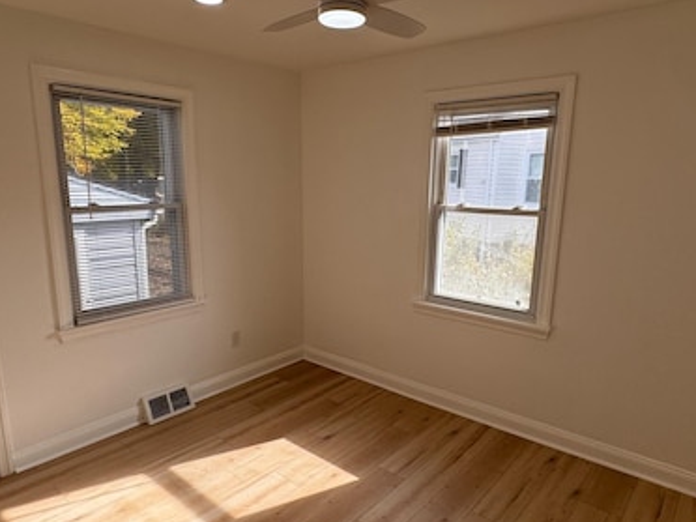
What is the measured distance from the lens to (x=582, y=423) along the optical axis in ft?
9.31

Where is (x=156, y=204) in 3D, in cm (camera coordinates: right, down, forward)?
(-127, -36, 313)

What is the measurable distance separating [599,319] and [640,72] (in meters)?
1.30

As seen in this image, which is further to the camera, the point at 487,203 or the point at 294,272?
the point at 294,272

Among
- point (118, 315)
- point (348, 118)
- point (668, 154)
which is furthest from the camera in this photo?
point (348, 118)

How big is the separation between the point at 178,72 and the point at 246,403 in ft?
7.64

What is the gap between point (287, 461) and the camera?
274 centimetres

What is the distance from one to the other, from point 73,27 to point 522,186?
274cm

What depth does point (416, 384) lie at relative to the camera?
11.7ft

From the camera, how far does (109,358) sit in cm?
296

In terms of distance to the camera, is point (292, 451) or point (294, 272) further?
point (294, 272)

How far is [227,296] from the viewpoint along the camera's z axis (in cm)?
364

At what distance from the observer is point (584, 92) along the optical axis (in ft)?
8.64

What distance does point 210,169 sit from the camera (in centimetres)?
339

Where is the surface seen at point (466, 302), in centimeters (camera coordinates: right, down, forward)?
(82, 30, 332)

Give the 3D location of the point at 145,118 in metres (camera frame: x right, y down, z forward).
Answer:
(-1.30, -0.90, 3.04)

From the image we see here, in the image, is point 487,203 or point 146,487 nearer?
point 146,487

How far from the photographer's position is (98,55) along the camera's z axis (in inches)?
108

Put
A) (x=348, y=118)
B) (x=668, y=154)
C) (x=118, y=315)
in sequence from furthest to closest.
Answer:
(x=348, y=118), (x=118, y=315), (x=668, y=154)

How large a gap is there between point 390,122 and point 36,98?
2.16m

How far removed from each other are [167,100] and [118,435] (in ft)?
7.16

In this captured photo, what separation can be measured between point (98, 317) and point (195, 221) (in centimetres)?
89

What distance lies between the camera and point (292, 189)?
400 centimetres
